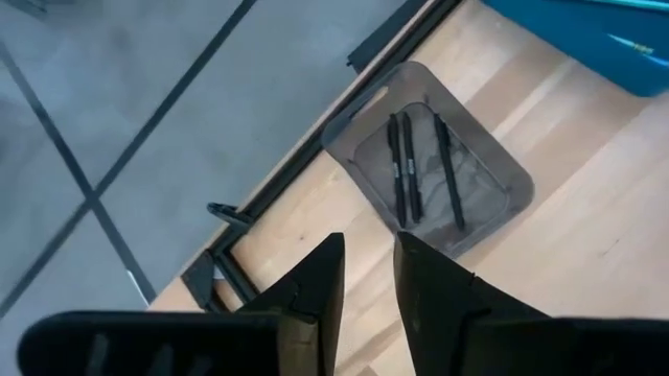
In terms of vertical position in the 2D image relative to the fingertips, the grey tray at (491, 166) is further up.
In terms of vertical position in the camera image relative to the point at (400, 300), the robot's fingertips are further up.
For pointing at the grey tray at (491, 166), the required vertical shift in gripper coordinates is down.
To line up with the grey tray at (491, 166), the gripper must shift right.
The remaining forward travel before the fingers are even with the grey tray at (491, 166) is 274 millimeters.
